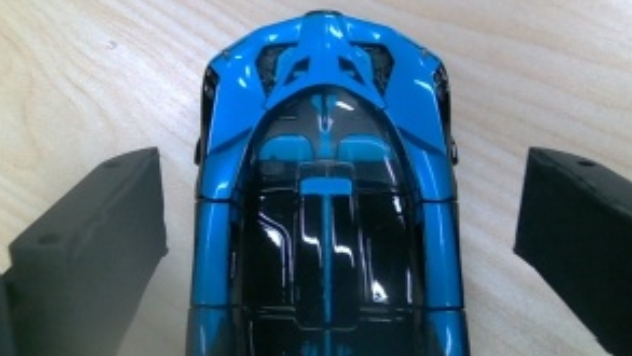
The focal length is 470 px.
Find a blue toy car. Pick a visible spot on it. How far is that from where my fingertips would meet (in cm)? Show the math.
Where the fingertips would meet: pixel (336, 173), depth ≈ 11.2 cm
Blue toy car: pixel (326, 313), depth ≈ 8.4 cm
Forward = object depth - fingertip depth = 8.4 - 11.2 = -2.8 cm
Right of the fingertips ≈ -0.4 cm
Down from the fingertips ≈ 2.4 cm
Straight-line distance = sqrt(forward^2 + right^2 + down^2) = sqrt((-2.8)^2 + (-0.4)^2 + 2.4^2) = 3.7 cm
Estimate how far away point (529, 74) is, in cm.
15.2
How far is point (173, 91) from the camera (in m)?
0.156
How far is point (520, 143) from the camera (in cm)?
14.4
